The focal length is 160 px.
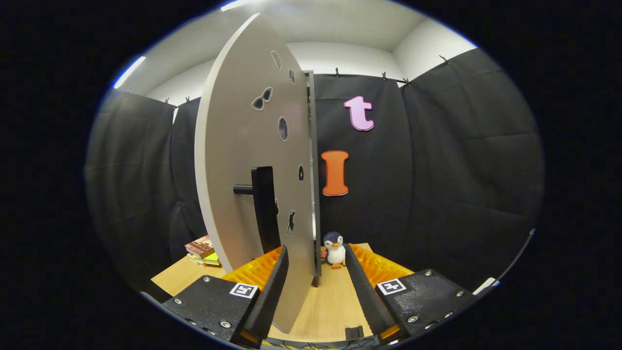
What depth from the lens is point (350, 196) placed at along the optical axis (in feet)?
3.489

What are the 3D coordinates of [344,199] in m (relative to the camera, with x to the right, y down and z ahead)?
(0.202, 0.143, 1.072)

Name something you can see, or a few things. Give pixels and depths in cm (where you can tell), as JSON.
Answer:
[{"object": "small plush penguin", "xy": [335, 249], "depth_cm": 71.6}, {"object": "shoe cabinet door", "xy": [243, 160]}, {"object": "light wooden tabletop", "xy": [335, 301]}]

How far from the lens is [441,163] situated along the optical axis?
75.9cm

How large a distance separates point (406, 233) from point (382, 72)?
1.562 m

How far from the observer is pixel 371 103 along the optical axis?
3.126ft

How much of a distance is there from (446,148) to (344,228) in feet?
3.073

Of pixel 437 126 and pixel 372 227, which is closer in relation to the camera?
pixel 437 126

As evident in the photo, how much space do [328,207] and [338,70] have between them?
129.7 cm

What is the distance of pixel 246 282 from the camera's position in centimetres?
7.8

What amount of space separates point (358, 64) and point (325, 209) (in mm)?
1441

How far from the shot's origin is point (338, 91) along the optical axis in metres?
0.969

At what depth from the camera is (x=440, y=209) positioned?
0.765 meters

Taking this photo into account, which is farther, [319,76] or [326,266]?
[319,76]

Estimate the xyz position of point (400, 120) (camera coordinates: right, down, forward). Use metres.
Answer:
(0.603, -0.494, 0.941)

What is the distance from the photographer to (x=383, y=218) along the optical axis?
3.435 ft

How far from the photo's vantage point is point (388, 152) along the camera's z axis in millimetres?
990
